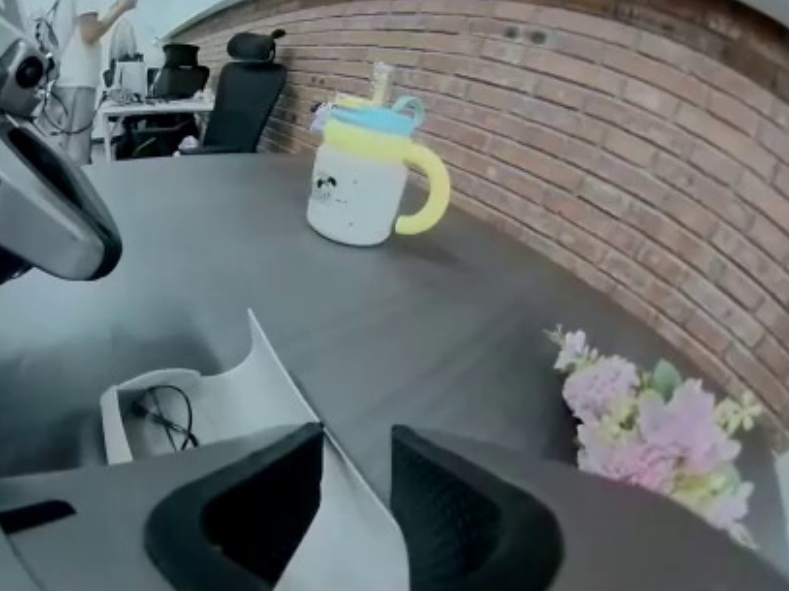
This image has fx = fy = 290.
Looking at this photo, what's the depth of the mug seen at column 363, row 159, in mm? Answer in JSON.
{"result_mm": 304}
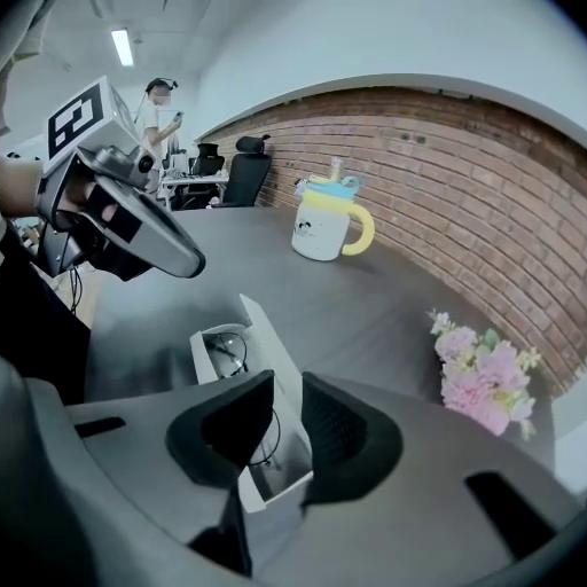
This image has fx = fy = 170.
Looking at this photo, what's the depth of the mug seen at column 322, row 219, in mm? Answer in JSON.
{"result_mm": 323}
